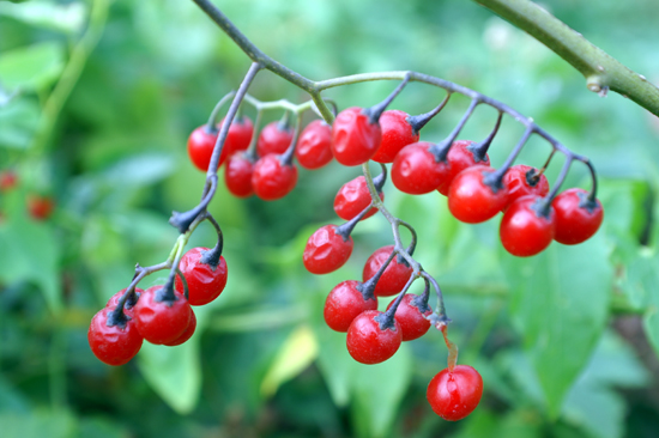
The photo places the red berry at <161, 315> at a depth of 4.8 in.
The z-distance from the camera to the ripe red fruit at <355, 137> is 5.0 in.
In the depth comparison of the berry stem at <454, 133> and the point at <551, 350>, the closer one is the berry stem at <454, 133>.
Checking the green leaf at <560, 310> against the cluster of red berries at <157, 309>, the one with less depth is the cluster of red berries.
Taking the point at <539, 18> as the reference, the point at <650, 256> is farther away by 2.5 in.
